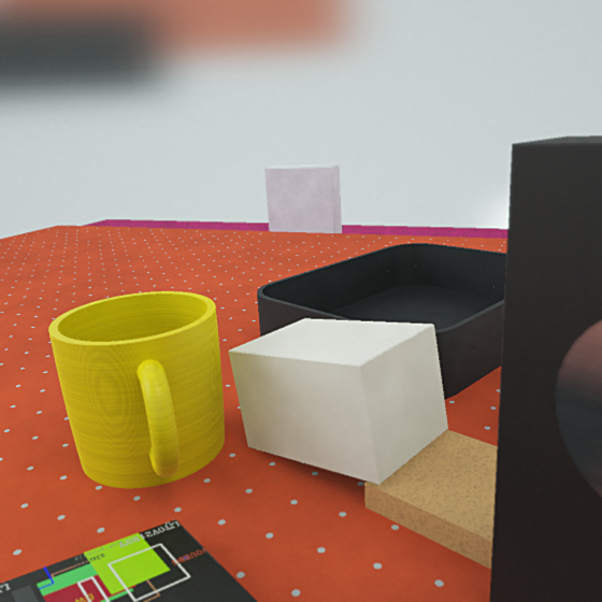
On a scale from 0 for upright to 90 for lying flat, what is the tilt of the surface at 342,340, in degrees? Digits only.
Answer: 81
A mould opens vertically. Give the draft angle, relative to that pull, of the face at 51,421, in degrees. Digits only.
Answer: 90
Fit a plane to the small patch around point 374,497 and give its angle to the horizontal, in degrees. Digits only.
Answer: 90
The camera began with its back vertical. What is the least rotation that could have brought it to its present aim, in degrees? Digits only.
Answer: 18
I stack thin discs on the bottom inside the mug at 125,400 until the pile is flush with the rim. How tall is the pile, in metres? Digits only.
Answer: 0.065
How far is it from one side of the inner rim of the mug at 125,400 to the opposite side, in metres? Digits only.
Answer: 0.066
